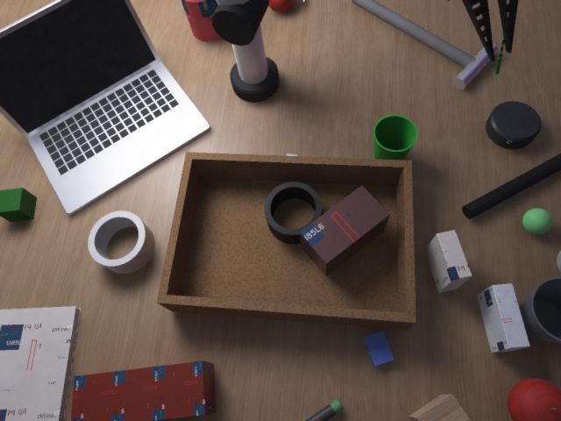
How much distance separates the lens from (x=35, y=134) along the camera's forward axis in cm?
88.1

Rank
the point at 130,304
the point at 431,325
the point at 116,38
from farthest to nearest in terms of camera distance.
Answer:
the point at 116,38 → the point at 130,304 → the point at 431,325

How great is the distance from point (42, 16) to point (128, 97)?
20.0 centimetres

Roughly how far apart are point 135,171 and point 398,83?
53.7 cm

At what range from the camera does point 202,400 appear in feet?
2.005

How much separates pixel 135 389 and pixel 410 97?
2.286 feet

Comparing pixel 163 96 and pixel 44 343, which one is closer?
pixel 44 343

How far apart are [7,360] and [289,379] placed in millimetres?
453

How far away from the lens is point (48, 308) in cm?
73.4

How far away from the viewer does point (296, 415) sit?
65.6 cm

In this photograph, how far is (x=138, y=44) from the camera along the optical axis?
34.63 inches

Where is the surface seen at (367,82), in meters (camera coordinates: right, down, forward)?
(0.174, -0.256, 0.878)

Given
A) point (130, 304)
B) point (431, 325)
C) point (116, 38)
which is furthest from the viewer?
point (116, 38)

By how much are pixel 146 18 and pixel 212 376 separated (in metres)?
0.783

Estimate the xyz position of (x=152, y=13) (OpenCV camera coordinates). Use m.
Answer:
(-0.291, -0.446, 1.000)

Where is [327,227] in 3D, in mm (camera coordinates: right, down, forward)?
(72, 26, 680)

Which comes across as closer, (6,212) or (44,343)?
(44,343)

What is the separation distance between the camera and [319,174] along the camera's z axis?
0.765m

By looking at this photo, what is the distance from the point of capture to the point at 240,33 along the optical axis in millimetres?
719

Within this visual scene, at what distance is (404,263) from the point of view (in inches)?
26.10

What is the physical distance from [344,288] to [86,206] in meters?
0.492

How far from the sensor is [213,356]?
27.51 inches

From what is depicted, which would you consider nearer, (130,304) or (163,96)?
(130,304)
